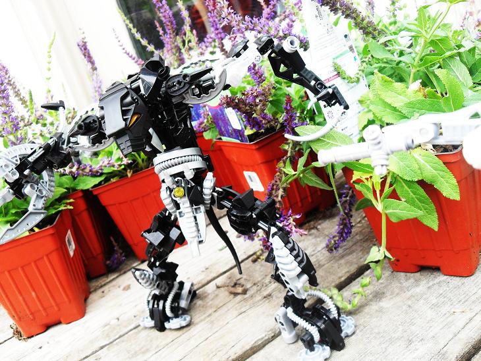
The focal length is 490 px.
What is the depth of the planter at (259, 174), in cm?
64.7
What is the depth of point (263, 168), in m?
0.594
